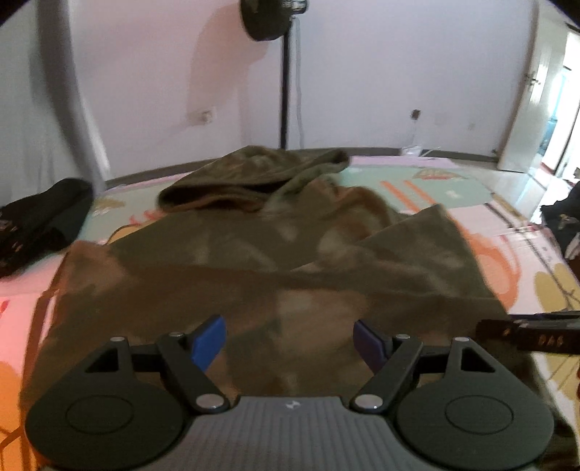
Tell me the distance between the camera and the point at (368,355).
approximately 0.105 m
i need the depth for the colourful play mat near (522,235)
approximately 0.416 m
Quick one: the point at (392,115) or the olive-green hoodie near (254,261), which is farther out from the camera?
the point at (392,115)
Need depth of the fan stand near (285,91) from the camera.
approximately 0.977 m
Compute the norm of the vector from the colourful play mat near (522,235) to the olive-green hoodie near (254,261).
approximately 0.540 m
i need the depth for the point at (223,228)
approximately 0.344 m
Could you work out the distance between the fan stand near (285,91) and the point at (223,228)?
approximately 0.903 m
